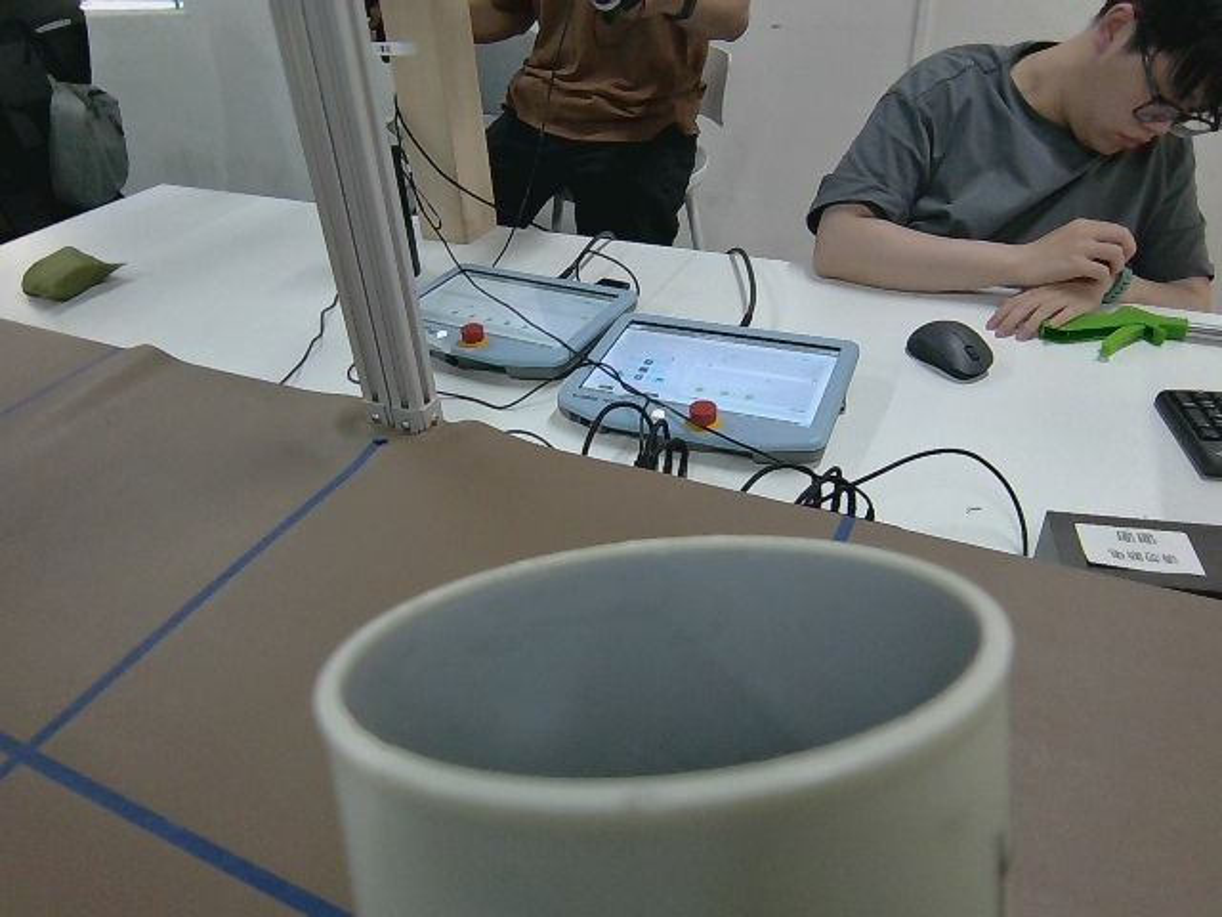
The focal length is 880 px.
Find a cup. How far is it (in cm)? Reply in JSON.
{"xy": [669, 726], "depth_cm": 15.0}
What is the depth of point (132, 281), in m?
1.401
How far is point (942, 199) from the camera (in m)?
1.222
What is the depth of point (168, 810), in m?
0.488
